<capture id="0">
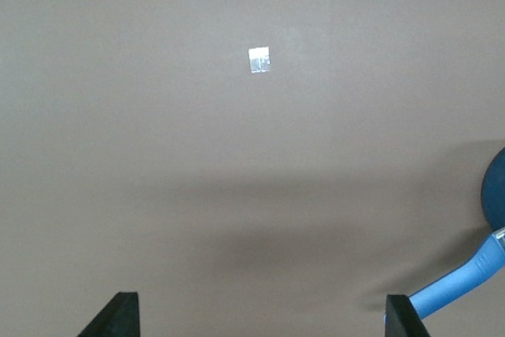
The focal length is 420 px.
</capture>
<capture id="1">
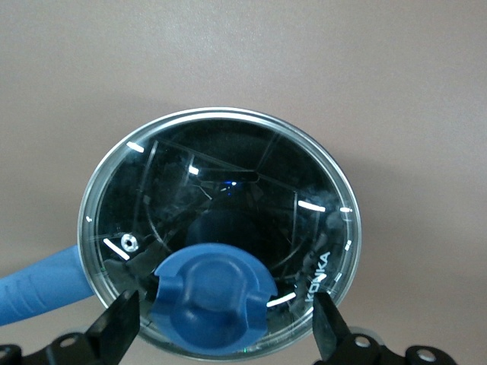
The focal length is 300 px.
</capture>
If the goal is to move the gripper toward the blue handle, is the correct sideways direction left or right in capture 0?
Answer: right
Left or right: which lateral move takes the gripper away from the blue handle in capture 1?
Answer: right
